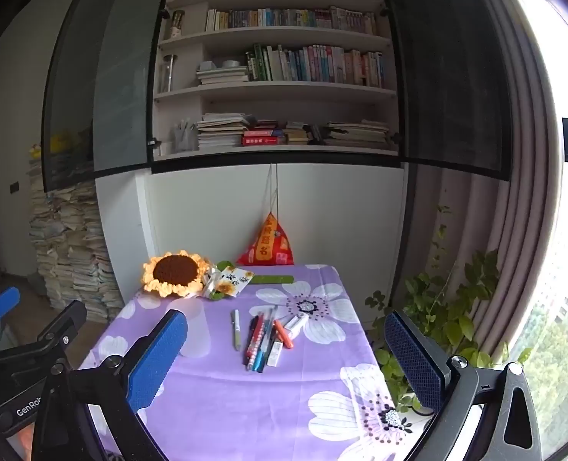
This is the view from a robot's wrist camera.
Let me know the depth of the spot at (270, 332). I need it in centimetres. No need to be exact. 44 centimetres
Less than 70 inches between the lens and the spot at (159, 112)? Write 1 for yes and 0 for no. 1
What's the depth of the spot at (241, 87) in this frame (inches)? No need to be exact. 31 inches
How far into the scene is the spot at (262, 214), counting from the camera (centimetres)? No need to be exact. 90 centimetres
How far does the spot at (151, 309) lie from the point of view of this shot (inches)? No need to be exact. 20 inches
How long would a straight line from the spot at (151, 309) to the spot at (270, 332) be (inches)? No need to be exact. 13 inches
